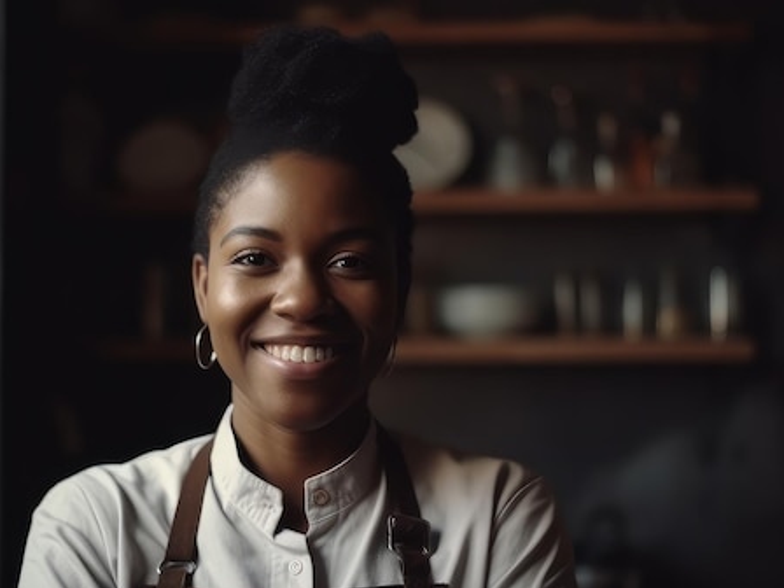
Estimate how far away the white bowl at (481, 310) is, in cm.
324.0
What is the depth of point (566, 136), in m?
3.374
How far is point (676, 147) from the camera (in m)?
3.275
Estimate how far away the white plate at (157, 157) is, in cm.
336.3
